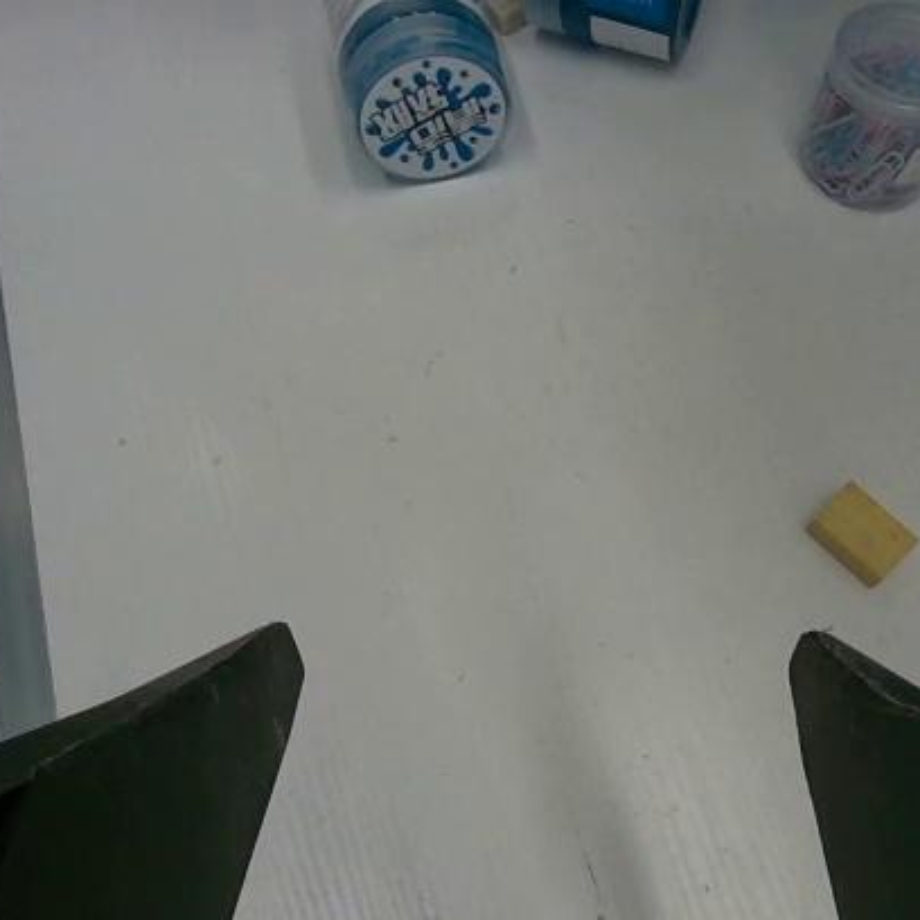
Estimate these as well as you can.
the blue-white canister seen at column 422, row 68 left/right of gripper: left
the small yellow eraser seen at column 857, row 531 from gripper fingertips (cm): 19.3
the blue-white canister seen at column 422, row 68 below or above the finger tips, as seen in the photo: above
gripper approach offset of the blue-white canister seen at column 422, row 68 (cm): 26.3
